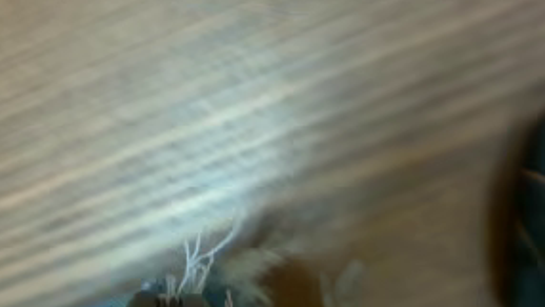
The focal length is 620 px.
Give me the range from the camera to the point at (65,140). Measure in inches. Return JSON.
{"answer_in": 7}
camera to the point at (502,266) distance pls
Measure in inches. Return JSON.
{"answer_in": 6}
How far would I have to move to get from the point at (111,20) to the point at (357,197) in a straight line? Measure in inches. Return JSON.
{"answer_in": 3}
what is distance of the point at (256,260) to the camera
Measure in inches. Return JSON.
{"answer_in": 6}
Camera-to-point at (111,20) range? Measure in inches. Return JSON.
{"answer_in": 7}
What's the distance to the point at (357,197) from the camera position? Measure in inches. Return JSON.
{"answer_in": 6}
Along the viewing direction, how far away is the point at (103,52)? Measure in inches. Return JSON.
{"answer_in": 7}
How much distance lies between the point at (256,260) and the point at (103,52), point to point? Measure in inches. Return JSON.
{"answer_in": 3}
